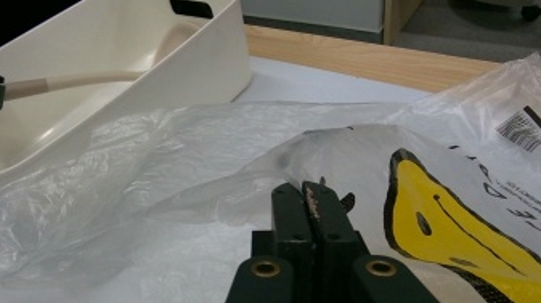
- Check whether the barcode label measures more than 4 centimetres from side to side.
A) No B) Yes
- A) No
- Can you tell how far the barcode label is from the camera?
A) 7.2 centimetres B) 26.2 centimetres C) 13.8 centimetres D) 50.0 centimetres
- B) 26.2 centimetres
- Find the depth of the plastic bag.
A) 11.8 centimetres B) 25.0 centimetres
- B) 25.0 centimetres
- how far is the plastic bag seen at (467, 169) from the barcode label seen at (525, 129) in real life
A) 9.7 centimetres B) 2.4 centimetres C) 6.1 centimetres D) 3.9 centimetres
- C) 6.1 centimetres
